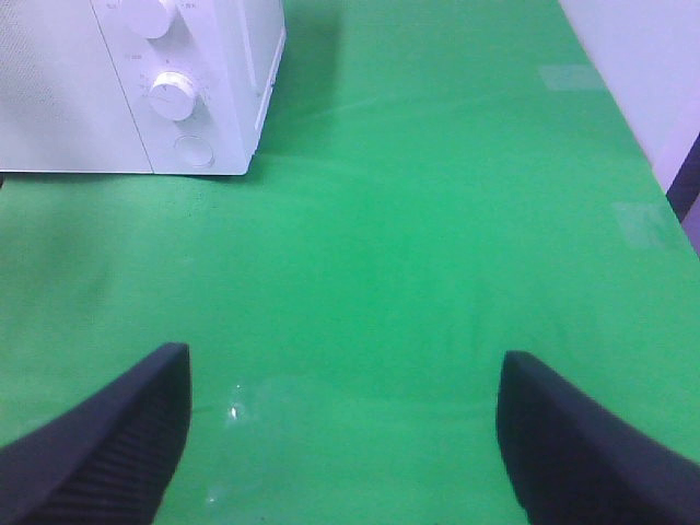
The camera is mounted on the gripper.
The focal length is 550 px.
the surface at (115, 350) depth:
42.0 centimeters.
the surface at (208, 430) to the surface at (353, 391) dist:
10.4 centimeters.
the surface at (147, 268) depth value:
47.1 centimeters.
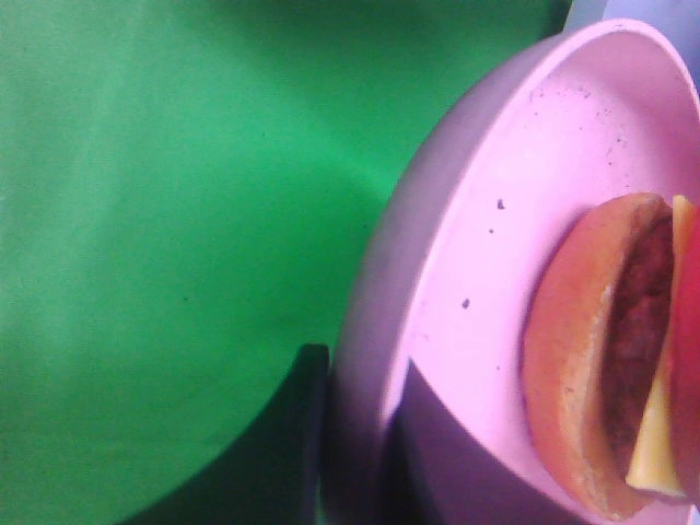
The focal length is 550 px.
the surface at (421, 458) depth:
7.5 centimeters.
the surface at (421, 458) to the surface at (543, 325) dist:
10.2 centimeters.
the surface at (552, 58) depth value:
10.5 centimeters.
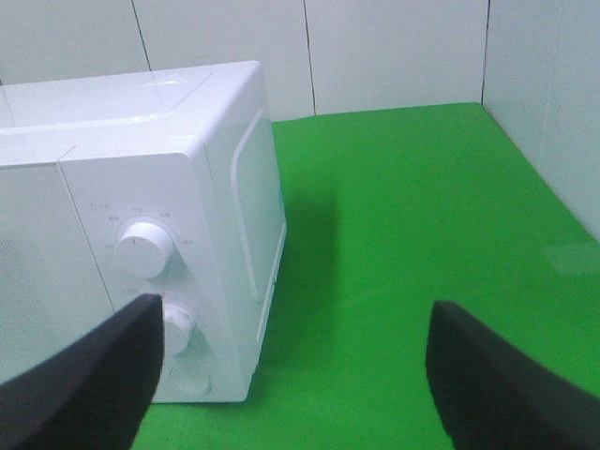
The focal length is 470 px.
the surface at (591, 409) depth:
7.4 centimeters.
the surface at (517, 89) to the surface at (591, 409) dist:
80.7 centimeters.
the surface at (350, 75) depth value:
95.1 centimeters.
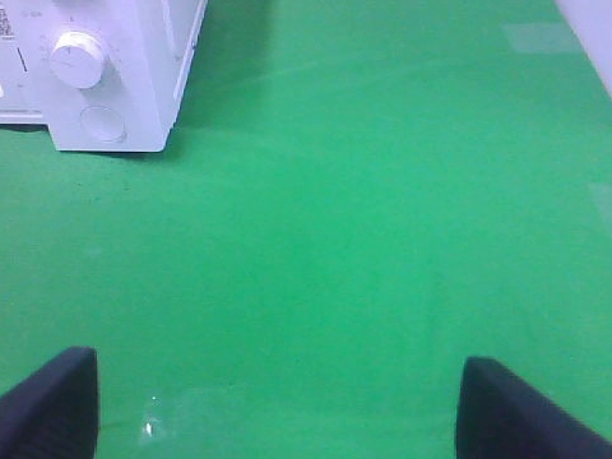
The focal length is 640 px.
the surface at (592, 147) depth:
56.1 centimeters.
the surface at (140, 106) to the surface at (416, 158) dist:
23.2 centimeters.
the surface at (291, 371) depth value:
41.0 centimeters.
